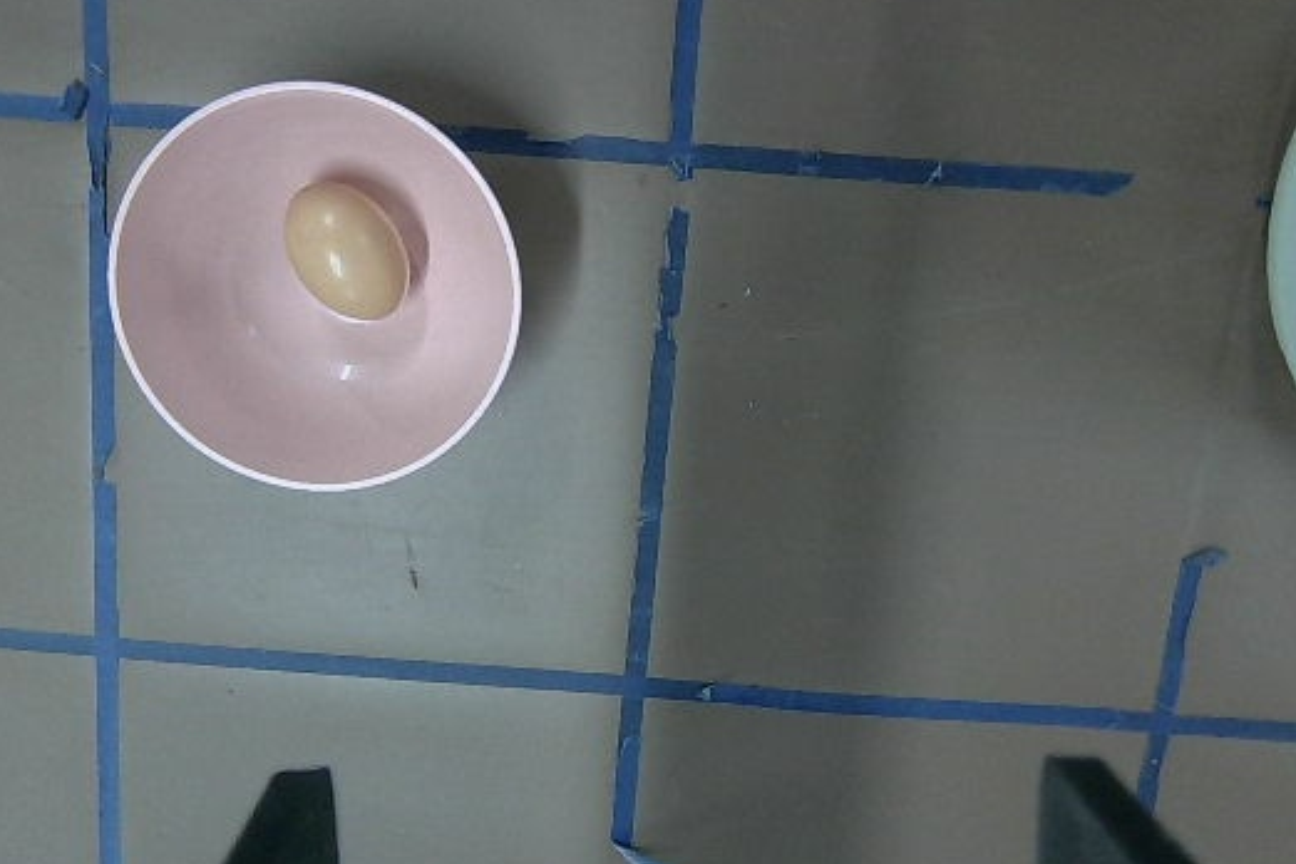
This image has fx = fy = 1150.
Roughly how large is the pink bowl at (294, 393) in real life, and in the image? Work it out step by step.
True size ≈ 15.0 cm
Opposite edges: (110, 286), (520, 286)
Apparent size = 520 - 110 = 410 px
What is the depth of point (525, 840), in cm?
54.2
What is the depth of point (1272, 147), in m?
0.466
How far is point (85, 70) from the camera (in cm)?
46.9
